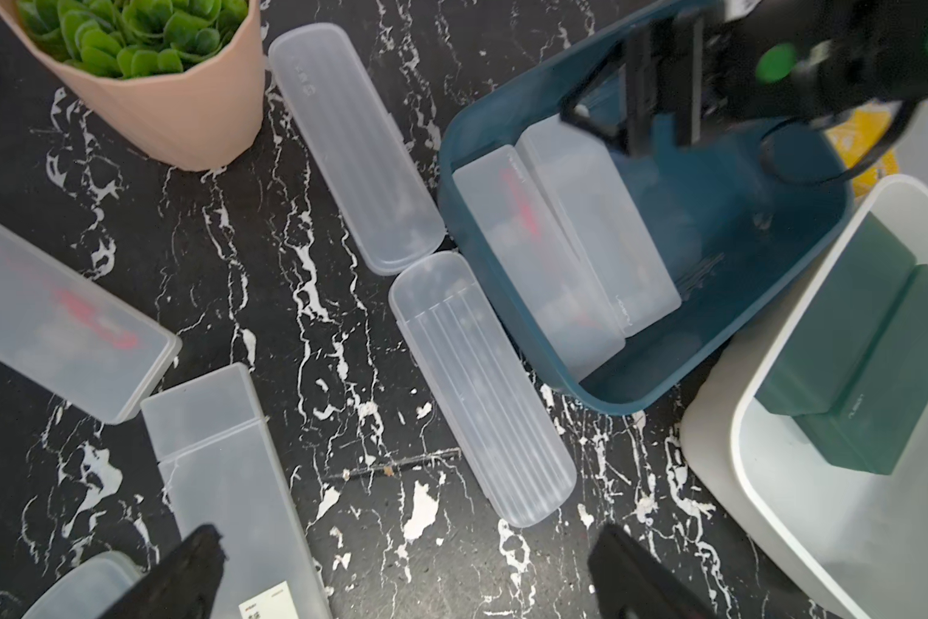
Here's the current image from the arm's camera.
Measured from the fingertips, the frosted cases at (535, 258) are 0.29 m away.
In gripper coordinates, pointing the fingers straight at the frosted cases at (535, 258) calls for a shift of 0.11 m to the right and 0.03 m down.
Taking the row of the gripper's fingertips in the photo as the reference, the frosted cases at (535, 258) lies above it.
